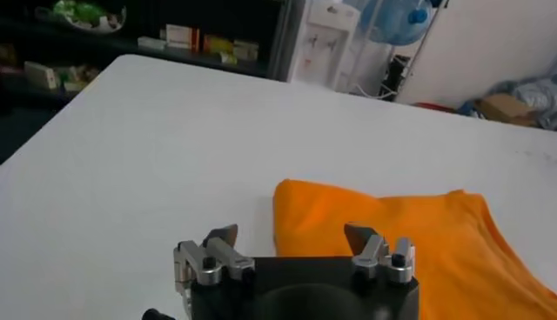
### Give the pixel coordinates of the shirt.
(418,235)

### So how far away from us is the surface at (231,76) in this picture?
0.582 metres

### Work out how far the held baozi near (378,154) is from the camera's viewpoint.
I don't see the held baozi anywhere in the frame.

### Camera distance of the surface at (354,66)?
1.661 metres

